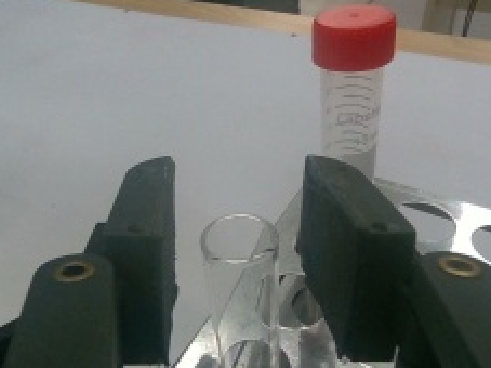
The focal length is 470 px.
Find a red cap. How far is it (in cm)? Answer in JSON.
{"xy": [355, 27], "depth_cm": 11.5}
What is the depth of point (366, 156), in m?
0.139
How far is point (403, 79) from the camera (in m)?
0.366
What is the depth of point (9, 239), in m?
0.261
